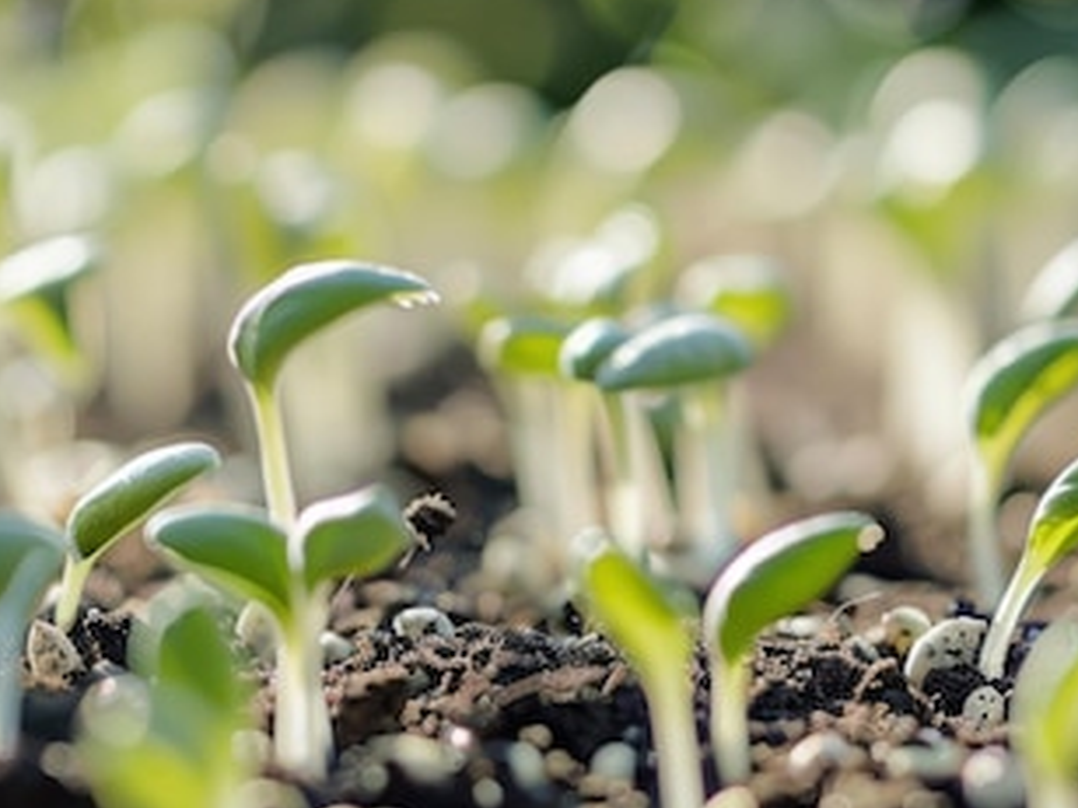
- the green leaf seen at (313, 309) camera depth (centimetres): 41.7
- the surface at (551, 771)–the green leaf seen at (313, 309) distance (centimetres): 5.8
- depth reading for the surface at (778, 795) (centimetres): 38.6
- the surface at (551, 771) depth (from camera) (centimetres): 39.7
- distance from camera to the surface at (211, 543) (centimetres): 38.5
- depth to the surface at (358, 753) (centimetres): 39.8
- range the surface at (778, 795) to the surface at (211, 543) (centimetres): 6.2
